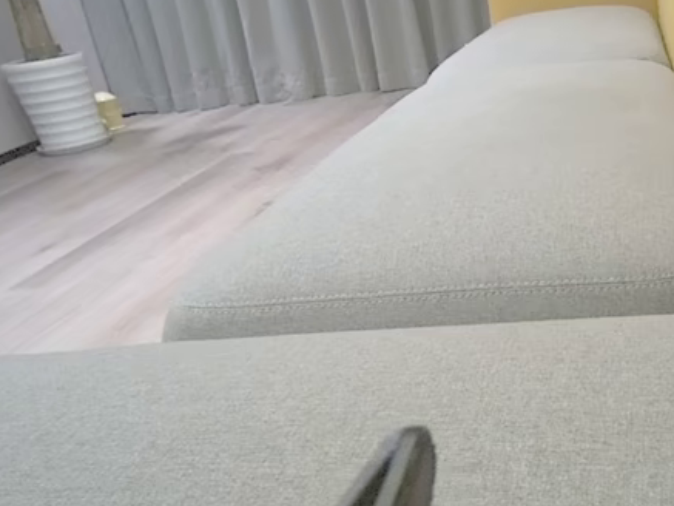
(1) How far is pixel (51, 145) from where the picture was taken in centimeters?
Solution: 383.1 cm.
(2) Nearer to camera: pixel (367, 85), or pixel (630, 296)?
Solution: Pixel (630, 296).
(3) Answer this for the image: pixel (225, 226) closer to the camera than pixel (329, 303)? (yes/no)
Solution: No.
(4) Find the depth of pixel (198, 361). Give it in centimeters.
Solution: 54.3 cm.
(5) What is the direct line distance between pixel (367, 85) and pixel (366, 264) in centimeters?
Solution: 346.2 cm.
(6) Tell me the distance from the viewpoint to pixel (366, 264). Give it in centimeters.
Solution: 73.5 cm.
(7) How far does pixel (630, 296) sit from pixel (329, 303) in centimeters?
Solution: 26.8 cm.
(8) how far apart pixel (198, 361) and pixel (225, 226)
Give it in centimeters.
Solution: 176.8 cm.
